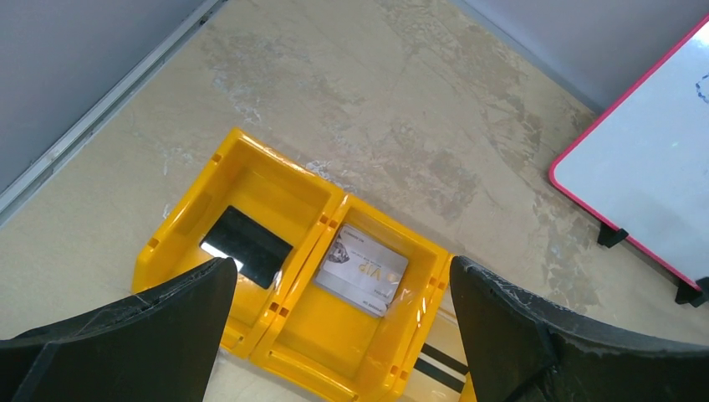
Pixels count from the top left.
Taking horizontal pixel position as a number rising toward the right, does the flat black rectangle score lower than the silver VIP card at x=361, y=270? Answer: Yes.
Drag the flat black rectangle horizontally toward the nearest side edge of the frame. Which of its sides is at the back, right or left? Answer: Right.
